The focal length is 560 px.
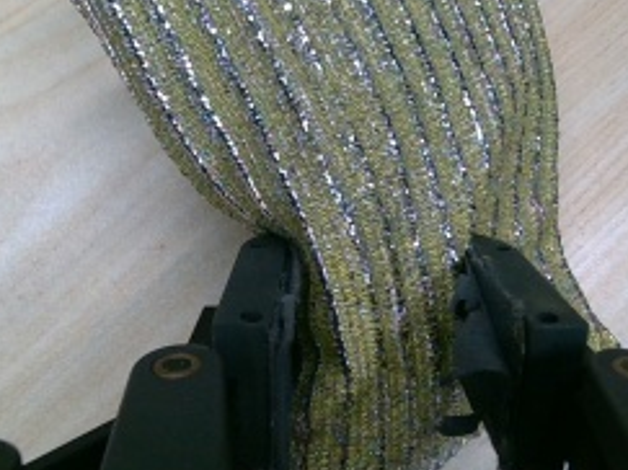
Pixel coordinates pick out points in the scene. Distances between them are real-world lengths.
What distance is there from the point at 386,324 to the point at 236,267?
2.6cm

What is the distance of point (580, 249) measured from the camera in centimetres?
13.5

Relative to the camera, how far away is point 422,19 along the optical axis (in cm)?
9.5

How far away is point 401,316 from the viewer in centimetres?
9.2

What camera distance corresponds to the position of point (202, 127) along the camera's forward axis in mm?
87

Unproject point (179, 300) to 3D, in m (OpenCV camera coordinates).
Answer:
(-0.030, 0.015, 0.127)

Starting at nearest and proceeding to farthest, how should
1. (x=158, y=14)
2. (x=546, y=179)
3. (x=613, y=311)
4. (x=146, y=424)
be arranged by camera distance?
(x=146, y=424) < (x=158, y=14) < (x=546, y=179) < (x=613, y=311)

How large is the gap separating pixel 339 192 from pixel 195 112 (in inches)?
1.00

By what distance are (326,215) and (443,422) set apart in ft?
0.134

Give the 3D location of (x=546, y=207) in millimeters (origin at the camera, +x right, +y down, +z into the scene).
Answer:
(46, -5, 110)

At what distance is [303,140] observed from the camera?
88mm

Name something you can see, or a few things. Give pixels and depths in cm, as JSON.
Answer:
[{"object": "cloth", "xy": [350, 107], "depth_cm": 9.0}]

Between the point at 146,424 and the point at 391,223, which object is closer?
the point at 146,424

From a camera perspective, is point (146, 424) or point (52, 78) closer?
point (146, 424)

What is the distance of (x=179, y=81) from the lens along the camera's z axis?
0.279 feet

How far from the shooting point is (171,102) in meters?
0.086

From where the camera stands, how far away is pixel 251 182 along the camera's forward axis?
3.49 inches
